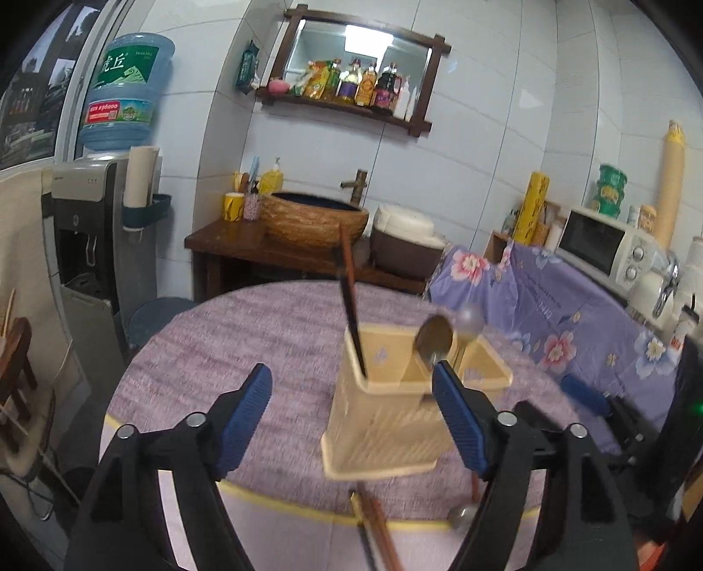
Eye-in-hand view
the depth at the point at (x=289, y=181)?
=> About 1104 mm
360 mm: is the point at (x=417, y=440) farther than that from the camera?
=> No
What distance is the point at (x=387, y=401) from the camera at?
=> About 171 mm
How far from the camera would you say the point at (x=570, y=212) is?
=> About 824 mm
Checking: how far is the point at (x=277, y=134) from my camera right now?
=> About 1004 mm
Depth reading at the point at (x=482, y=161)?
=> About 1100 mm
